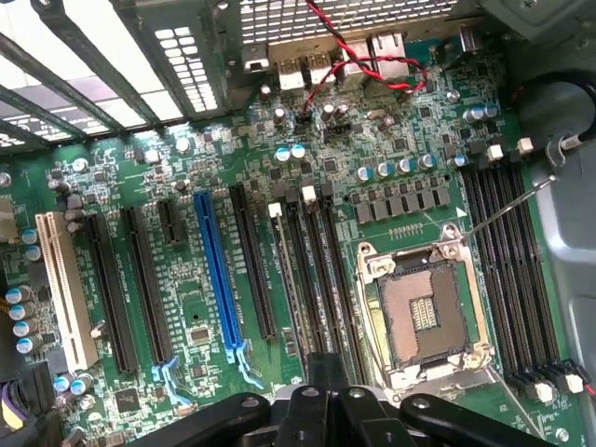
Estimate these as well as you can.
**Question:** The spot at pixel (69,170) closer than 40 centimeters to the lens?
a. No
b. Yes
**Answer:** b.

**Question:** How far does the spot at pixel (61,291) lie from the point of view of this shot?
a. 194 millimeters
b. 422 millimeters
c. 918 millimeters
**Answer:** a.

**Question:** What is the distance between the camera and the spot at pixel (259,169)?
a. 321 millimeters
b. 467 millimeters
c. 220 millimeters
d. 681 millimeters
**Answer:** c.

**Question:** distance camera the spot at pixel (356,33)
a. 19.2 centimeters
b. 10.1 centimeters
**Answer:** a.

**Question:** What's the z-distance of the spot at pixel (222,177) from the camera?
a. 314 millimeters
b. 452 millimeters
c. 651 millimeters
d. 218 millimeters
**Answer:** d.

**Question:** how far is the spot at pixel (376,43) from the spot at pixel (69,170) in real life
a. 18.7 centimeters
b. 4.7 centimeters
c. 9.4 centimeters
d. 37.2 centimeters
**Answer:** a.

